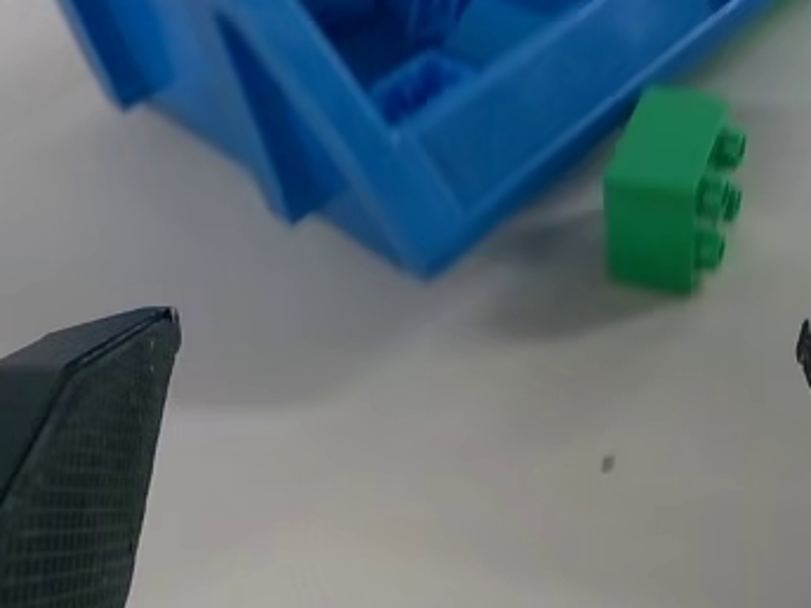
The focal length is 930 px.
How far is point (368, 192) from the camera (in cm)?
18.8
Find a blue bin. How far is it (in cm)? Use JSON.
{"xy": [378, 168], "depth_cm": 18.6}
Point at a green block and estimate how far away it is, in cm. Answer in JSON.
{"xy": [677, 189], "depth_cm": 18.2}
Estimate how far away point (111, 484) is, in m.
0.082
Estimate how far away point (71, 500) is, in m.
0.072
